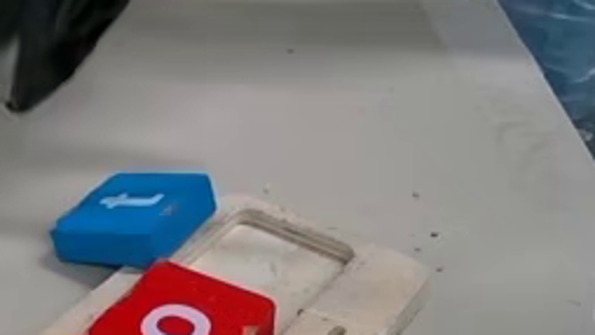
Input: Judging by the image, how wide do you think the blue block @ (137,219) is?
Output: 3.5 cm
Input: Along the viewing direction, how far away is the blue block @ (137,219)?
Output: 21.7 cm
